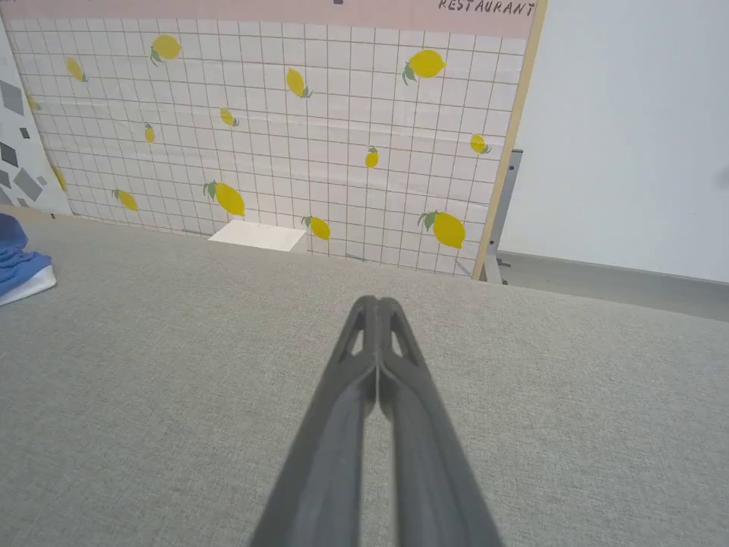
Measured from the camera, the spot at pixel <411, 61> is 74.8 centimetres away.
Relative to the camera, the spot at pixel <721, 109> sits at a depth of 81.1 centimetres.
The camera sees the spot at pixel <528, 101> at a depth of 89.1 centimetres.
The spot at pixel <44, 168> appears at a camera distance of 109.2 centimetres.
